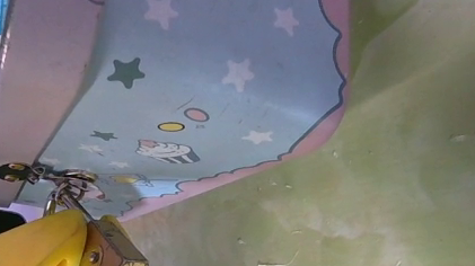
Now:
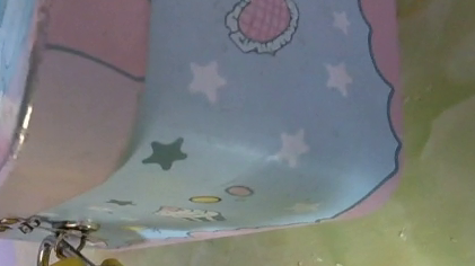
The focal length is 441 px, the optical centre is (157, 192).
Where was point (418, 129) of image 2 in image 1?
[351, 57]
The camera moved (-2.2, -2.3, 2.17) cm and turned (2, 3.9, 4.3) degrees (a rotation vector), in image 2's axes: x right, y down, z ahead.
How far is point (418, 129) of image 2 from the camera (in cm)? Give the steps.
In image 1: (351, 57)
Lens distortion: small
Without the rotation = (351, 57) rotated by (-2, -3.9, -4.3) degrees = (305, 64)
Disparity in x = 305 - 418 = -113 px
Pixels from centre = 305 - 157 = 148 px
Depth = (focal length * move right - pixels from centre * move ahead) / disparity = (441 * (-2.2) - 148 * 2.17) / (-113) = (-970.2 - 321.16) / (-113) = -1291.36 / (-113) = 11.4 cm
